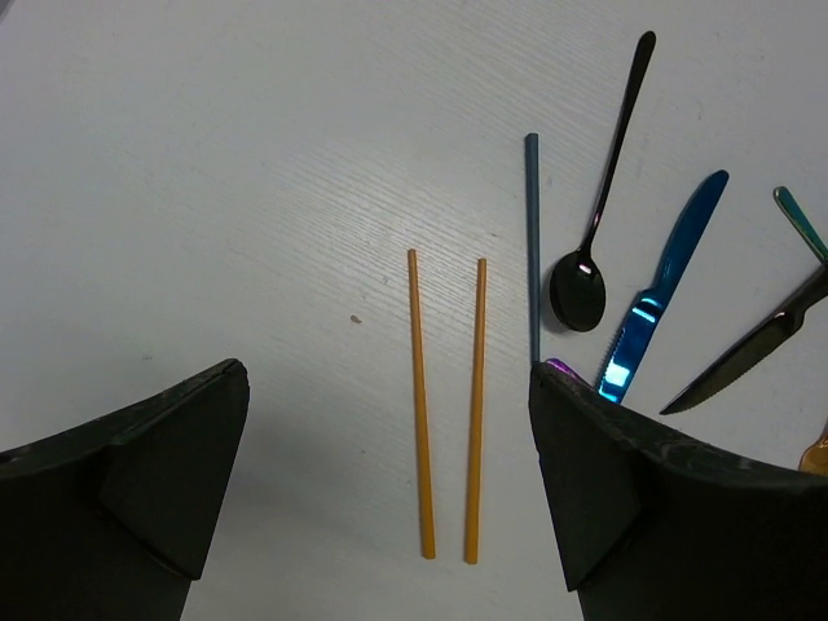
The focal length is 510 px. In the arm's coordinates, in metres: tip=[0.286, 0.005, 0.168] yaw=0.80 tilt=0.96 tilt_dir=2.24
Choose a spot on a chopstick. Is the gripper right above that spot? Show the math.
Chopstick: pixel (421, 413)
Going straight down, the gripper lands at: (346, 359)
Gap right in the picture: about 0.045 m
Gap up in the picture: about -0.032 m
Picture right, in the arm's axes = (cos(yaw), sin(yaw)) = (cos(0.80), sin(0.80)) = (0.697, 0.717)
Picture up, in the arm's axes = (-sin(yaw), cos(yaw)) = (-0.717, 0.697)
Move = gap right * picture right + gap up * picture up = 0.045 * (0.697, 0.717) + (-0.032) * (-0.717, 0.697) = (0.054, 0.010) m
Target = tip + move = (0.286, 0.005) + (0.054, 0.010) = (0.340, 0.015) m
Distance to move = sqrt(0.054^2 + 0.010^2) = 0.055 m
Lined up (within 0.02 m)? 0.055 >= 0.02, so no
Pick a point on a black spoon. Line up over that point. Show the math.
Black spoon: pixel (576, 281)
Going straight down, the gripper lands at: (346, 359)
Gap right in the picture: about 0.138 m
Gap up in the picture: about 0.049 m
Picture right, in the arm's axes = (cos(yaw), sin(yaw)) = (cos(0.80), sin(0.80)) = (0.697, 0.717)
Picture up, in the arm's axes = (-sin(yaw), cos(yaw)) = (-0.717, 0.697)
Move = gap right * picture right + gap up * picture up = 0.138 * (0.697, 0.717) + 0.049 * (-0.717, 0.697) = (0.061, 0.133) m
Target = tip + move = (0.286, 0.005) + (0.061, 0.133) = (0.347, 0.138) m
Distance to move = sqrt(0.061^2 + 0.133^2) = 0.146 m
Lined up before moving (within 0.02 m)? 0.146 >= 0.02, so no
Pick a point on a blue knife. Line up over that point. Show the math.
Blue knife: pixel (637, 330)
Going straight down, the gripper lands at: (346, 359)
Gap right in the picture: about 0.186 m
Gap up in the picture: about 0.020 m
Picture right, in the arm's axes = (cos(yaw), sin(yaw)) = (cos(0.80), sin(0.80)) = (0.697, 0.717)
Picture up, in the arm's axes = (-sin(yaw), cos(yaw)) = (-0.717, 0.697)
Move = gap right * picture right + gap up * picture up = 0.186 * (0.697, 0.717) + 0.020 * (-0.717, 0.697) = (0.115, 0.147) m
Target = tip + move = (0.286, 0.005) + (0.115, 0.147) = (0.401, 0.152) m
Distance to move = sqrt(0.115^2 + 0.147^2) = 0.187 m
Lined up before moving (within 0.02 m)? 0.187 >= 0.02, so no
